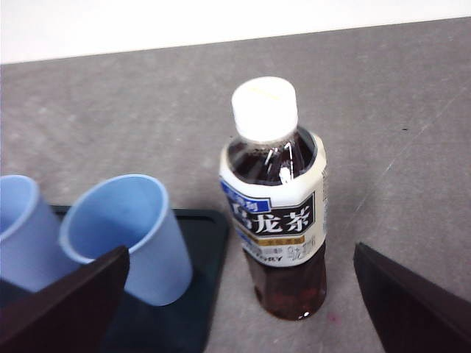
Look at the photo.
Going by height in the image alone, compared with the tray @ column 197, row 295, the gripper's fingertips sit higher.
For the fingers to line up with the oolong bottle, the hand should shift 0.7 inches to the right.
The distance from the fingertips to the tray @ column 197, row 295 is 8.0 inches.
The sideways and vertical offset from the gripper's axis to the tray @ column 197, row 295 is 1.6 inches to the left and 5.5 inches down.
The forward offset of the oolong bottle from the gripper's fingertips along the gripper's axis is 1.8 inches.
